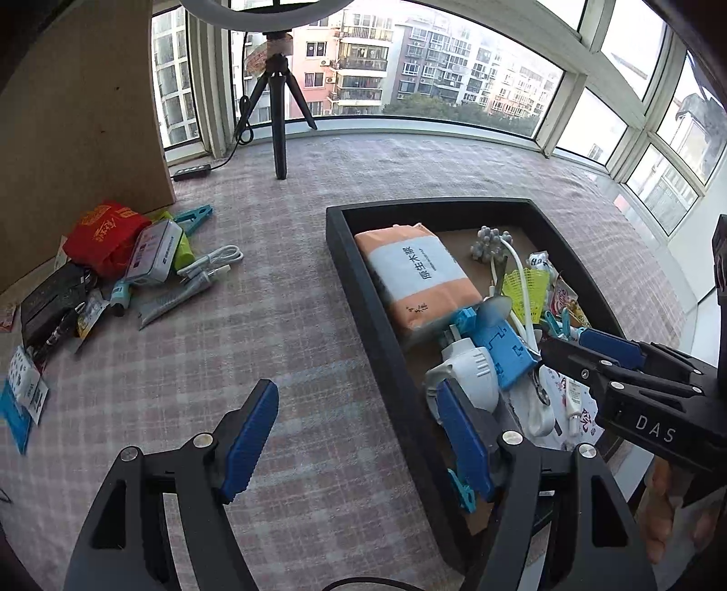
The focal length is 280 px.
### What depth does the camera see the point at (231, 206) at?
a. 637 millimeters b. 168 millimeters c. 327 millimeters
c

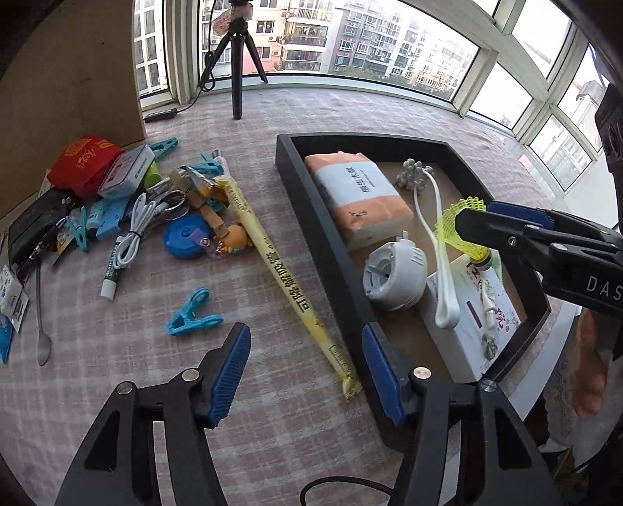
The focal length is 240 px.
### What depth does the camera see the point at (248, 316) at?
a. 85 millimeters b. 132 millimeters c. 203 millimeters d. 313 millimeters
c

